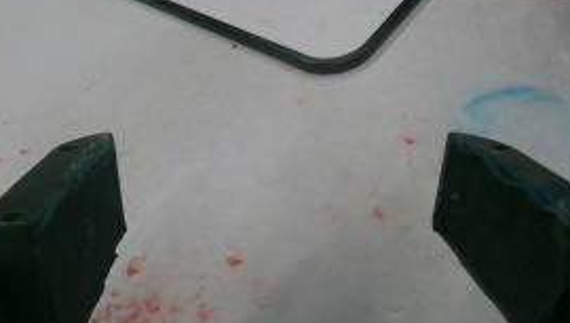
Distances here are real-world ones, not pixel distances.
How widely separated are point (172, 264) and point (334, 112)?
0.076 meters

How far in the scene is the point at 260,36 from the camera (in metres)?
0.190

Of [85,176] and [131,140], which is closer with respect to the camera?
[85,176]

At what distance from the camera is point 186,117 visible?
0.173 meters

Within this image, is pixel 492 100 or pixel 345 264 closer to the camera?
pixel 345 264

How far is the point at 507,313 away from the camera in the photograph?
8.6 cm

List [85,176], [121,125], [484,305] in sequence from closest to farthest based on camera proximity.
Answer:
[85,176] → [484,305] → [121,125]

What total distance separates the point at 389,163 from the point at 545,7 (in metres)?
0.092

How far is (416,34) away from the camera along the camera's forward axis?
0.183 metres

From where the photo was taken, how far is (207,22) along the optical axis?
20.0cm

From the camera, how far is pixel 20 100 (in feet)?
0.634

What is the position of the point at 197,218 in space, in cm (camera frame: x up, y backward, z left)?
(-1.9, -14.7, 2.9)

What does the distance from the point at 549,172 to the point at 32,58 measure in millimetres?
213

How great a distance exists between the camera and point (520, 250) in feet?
0.272

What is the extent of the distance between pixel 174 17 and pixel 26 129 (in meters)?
0.081

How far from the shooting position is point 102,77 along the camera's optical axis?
0.638 ft

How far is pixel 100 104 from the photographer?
0.606 ft

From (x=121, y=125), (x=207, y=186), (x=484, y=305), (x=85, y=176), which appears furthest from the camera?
(x=121, y=125)

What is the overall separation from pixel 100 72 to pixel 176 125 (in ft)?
0.172

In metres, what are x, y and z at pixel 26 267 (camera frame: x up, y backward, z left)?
(-0.017, -0.070, 0.041)

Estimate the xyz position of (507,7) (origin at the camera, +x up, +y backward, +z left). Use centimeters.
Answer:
(5.9, -18.4, -8.5)

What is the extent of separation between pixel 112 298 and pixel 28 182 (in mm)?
65
